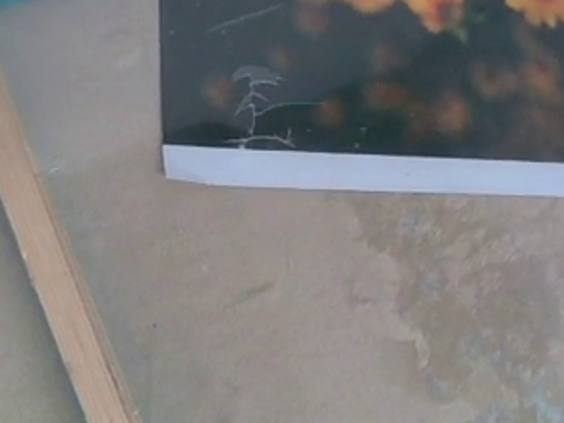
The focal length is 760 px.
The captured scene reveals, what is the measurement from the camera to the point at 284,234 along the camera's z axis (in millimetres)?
312

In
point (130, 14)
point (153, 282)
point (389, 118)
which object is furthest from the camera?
point (389, 118)

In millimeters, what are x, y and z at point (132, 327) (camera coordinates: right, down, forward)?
(-57, 44, 283)

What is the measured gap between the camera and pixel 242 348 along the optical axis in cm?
29.4

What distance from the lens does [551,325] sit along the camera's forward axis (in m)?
0.339

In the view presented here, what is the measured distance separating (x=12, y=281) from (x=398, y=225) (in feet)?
0.528

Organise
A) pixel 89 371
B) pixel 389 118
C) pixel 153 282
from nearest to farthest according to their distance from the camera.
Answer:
pixel 89 371
pixel 153 282
pixel 389 118

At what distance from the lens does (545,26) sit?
1.258 feet

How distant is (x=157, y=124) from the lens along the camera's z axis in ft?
1.008

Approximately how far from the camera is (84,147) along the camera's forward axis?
295 millimetres

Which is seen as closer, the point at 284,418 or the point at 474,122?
the point at 284,418

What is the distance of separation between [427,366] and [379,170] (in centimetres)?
8.5

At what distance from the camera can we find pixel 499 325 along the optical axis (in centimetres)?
33.1

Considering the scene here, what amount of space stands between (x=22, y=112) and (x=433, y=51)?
0.190 m

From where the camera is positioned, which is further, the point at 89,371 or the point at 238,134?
the point at 238,134

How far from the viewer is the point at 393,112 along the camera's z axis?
34.3cm

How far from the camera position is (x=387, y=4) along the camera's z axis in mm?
358

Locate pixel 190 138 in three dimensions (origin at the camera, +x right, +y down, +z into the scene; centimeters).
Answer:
(-3.8, -3.0, 31.0)

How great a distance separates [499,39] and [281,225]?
0.494 ft

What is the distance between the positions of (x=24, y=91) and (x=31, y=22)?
0.031 metres

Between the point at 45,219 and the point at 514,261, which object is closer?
the point at 45,219

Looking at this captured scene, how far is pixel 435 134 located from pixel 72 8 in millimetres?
169

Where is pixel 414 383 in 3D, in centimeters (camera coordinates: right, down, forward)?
(5.3, 7.0, 31.2)
